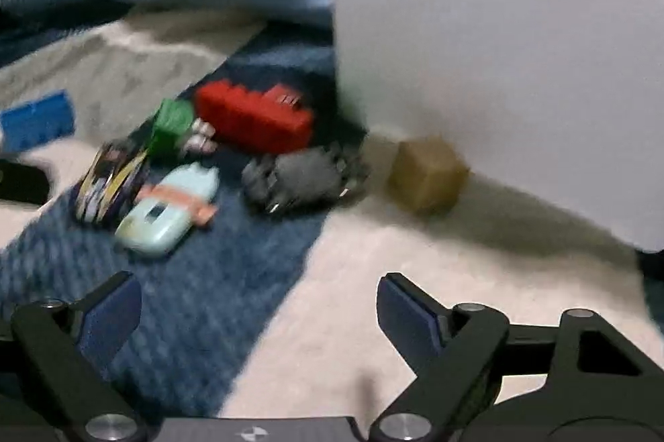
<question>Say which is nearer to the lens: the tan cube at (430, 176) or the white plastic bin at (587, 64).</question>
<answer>The white plastic bin, it seems.</answer>
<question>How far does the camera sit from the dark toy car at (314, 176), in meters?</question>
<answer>I'd say 0.254 meters.</answer>
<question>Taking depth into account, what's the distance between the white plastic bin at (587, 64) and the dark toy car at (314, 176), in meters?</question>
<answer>Approximately 0.147 meters.</answer>
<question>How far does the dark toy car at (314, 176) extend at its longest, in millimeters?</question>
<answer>Probably 66 millimeters.</answer>
